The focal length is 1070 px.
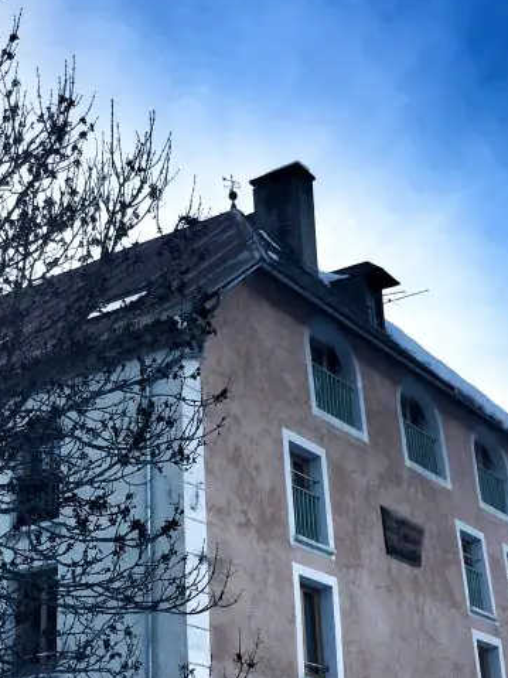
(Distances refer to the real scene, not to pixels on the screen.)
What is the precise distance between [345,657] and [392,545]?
2765 mm

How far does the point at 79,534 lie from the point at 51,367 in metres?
1.30

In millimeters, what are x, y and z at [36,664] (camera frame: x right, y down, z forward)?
(-1711, 2557, 8163)

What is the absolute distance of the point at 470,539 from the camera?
2131 cm

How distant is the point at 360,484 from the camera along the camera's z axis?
17656 mm

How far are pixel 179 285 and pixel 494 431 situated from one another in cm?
1561

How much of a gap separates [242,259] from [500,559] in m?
10.2

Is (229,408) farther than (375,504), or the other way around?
(375,504)

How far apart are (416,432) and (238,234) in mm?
5971

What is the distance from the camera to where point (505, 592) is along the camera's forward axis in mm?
21760

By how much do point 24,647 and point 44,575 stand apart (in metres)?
0.59

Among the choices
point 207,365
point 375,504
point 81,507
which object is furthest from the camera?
point 375,504

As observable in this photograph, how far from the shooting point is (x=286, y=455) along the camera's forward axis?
52.5ft

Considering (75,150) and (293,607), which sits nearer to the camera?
(75,150)

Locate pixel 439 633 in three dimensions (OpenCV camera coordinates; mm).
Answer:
(3242, 5139, 18606)

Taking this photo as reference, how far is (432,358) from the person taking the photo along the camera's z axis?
22253mm

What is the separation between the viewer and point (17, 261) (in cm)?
763

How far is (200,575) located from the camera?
13088 mm

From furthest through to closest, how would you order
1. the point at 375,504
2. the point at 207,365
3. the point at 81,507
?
the point at 375,504, the point at 207,365, the point at 81,507

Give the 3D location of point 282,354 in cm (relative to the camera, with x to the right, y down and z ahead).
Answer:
(43, 25, 1672)

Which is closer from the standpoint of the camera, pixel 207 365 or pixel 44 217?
pixel 44 217

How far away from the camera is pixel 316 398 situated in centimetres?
1729

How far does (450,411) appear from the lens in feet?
70.8
